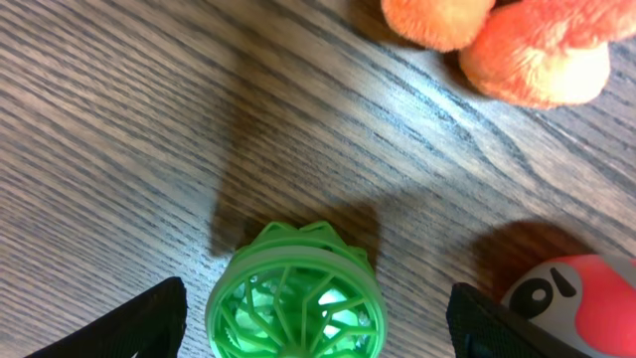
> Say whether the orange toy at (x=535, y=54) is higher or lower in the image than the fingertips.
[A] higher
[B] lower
[A]
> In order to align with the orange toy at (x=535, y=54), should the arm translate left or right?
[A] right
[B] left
[A]
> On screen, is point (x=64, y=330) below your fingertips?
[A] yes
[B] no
[A]
